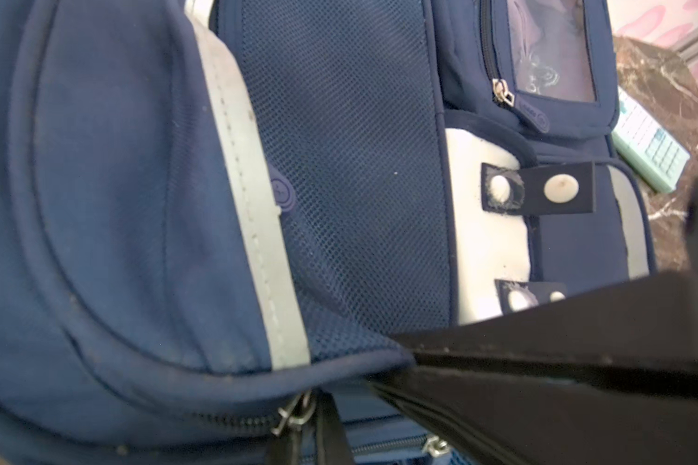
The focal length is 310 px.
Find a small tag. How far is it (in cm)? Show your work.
Pixel: (543, 189)
Edge pixels: (481, 189), (594, 188)
Size in pixels = √((594 - 481)² + (189 - 188)²) = 113 px
Actual size ≈ 5.8 cm
Distance from the camera = focal length × actual size / size in pixels = 310 × 5.8 / 113 = 15.9 cm
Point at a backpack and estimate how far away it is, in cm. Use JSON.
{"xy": [237, 166], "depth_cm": 7.2}
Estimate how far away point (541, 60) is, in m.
0.224
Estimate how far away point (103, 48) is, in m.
0.082
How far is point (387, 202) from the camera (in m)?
0.131
